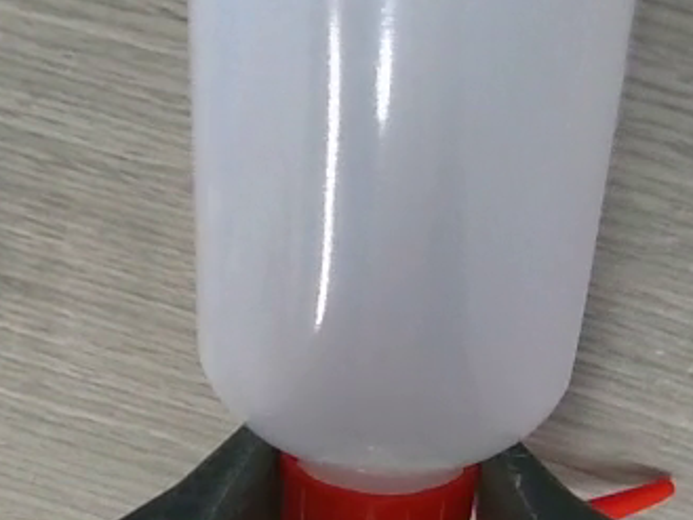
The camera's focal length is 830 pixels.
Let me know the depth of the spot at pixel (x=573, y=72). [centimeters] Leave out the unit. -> 10.1
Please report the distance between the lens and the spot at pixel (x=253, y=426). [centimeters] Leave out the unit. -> 11.9
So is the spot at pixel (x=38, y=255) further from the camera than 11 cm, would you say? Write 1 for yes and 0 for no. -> 1
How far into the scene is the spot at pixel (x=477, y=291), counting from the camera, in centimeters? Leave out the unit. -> 10.6
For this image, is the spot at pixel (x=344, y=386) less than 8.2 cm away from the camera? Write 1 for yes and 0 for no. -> 0
